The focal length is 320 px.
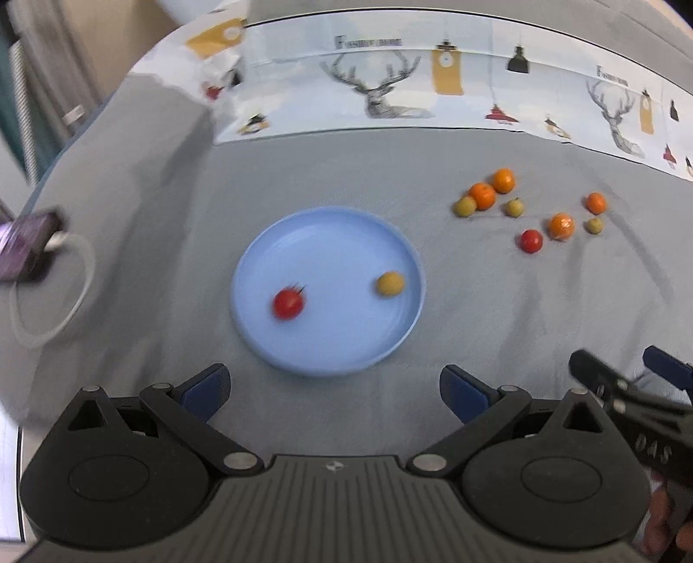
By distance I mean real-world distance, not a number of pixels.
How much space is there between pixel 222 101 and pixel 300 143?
188mm

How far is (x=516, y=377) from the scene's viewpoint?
28.1 centimetres

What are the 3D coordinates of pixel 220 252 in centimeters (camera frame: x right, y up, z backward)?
(-14.4, 4.6, -37.7)

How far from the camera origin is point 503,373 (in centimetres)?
28.6

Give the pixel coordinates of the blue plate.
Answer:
[329, 243]

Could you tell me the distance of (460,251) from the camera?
36.4cm

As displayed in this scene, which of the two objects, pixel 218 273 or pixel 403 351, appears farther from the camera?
pixel 218 273

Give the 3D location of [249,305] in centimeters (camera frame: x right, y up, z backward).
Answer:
(-9.1, -1.6, -32.4)

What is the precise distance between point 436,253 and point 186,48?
52.9 centimetres

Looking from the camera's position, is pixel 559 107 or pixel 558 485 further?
pixel 559 107

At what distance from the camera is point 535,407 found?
82mm

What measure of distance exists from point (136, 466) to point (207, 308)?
0.305 meters

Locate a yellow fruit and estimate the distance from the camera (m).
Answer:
[390,284], 0.321 m

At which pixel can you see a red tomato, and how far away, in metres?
(287, 303), 0.312 metres

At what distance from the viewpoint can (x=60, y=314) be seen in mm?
188

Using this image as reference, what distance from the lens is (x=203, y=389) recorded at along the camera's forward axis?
0.111m

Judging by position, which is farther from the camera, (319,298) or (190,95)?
(190,95)

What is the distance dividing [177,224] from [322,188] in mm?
200

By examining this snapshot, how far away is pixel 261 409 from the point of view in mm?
281

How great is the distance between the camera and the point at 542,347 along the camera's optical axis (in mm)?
292
